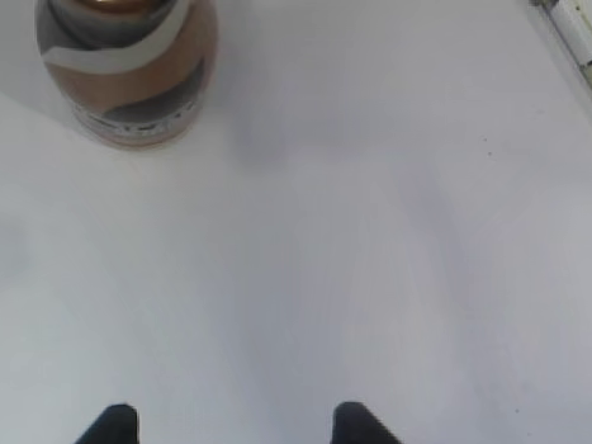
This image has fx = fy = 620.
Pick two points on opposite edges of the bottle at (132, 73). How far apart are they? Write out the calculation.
Physical span ≈ 5.1 cm
Endpoints: (51, 73), (211, 73)
Span in pixels = 211 − 51 = 160 px
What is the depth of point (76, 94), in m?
0.201
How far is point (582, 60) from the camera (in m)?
0.292
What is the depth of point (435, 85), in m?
0.292
